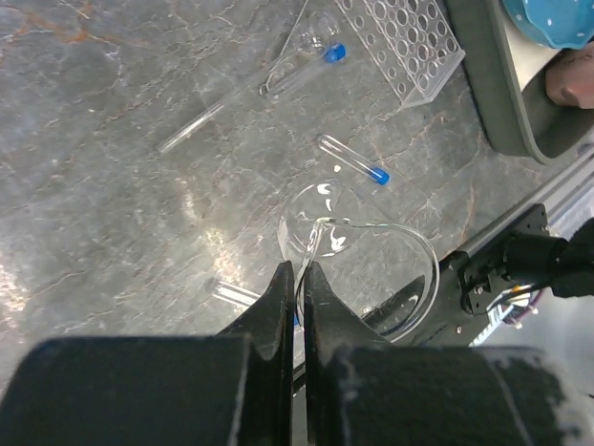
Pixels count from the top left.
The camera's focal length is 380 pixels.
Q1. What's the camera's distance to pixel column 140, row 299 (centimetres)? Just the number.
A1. 26.5

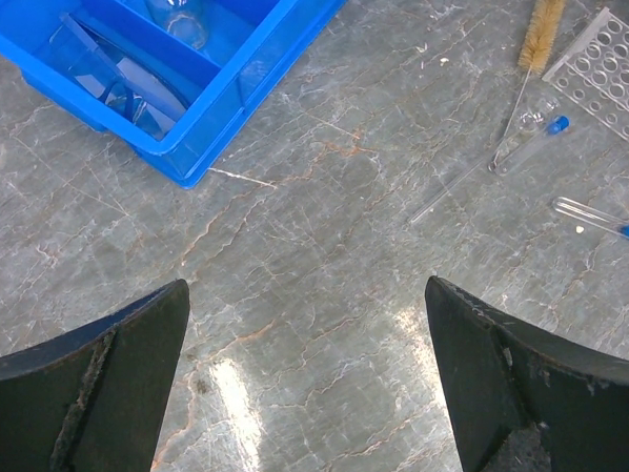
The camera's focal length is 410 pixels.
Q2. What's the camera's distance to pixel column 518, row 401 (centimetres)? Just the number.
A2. 8.4

